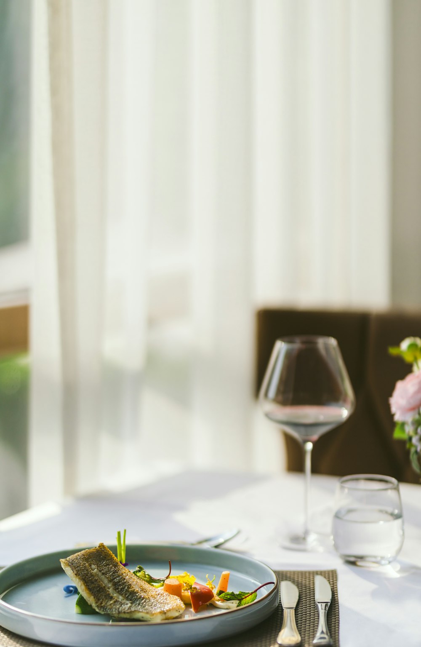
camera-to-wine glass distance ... 4.0 feet
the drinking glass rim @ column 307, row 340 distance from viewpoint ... 4.0 feet
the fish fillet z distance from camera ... 3.1 feet
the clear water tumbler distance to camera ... 3.6 feet
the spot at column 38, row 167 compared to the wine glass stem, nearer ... The wine glass stem
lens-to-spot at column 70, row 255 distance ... 5.3 feet
